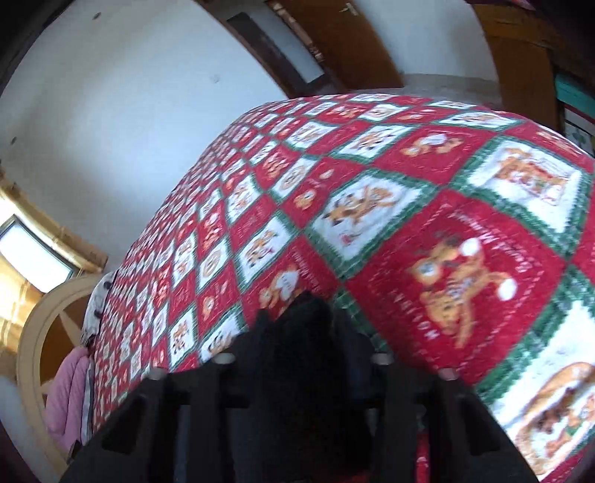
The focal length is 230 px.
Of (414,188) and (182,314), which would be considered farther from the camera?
(182,314)

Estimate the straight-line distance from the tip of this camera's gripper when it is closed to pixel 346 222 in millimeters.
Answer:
80

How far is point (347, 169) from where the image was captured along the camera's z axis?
22.7cm

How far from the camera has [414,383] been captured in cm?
6.0

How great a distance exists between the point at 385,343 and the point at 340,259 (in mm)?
68

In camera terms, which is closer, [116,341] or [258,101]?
[116,341]

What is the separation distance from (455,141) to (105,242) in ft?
9.677

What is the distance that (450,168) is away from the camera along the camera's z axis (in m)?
0.127

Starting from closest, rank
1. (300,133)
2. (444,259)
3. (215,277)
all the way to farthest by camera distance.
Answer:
(444,259) → (215,277) → (300,133)

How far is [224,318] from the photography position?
237 mm

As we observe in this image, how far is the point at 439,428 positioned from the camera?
0.045 m

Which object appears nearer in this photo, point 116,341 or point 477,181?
point 477,181

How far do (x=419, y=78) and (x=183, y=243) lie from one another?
88.93 inches

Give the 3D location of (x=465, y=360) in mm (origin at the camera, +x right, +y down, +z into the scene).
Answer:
(67, 43, 68)

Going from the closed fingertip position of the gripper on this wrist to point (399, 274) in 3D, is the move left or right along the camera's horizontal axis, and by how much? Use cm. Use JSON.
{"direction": "right", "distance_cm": 5.1}

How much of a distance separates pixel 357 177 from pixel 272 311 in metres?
0.143

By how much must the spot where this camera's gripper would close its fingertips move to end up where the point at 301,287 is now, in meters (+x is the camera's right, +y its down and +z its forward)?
(0.000, -0.013, 0.046)

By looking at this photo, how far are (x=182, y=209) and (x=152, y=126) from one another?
66.01 inches

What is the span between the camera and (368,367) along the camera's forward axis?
2.89 inches

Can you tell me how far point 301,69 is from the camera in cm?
291.4

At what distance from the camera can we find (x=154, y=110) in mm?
1525

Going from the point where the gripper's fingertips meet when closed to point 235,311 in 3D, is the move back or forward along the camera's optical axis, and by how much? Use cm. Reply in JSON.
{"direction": "forward", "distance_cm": 10.1}

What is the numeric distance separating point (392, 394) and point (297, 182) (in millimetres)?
288

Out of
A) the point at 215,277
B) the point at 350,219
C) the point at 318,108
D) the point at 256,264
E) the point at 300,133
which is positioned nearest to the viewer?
the point at 350,219

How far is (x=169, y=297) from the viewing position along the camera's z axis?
1.372 ft

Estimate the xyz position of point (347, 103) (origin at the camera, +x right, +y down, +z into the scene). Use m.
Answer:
(0.110, -0.353, 0.438)

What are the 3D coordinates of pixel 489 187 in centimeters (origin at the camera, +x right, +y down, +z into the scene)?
(11.3, -4.1, 9.6)
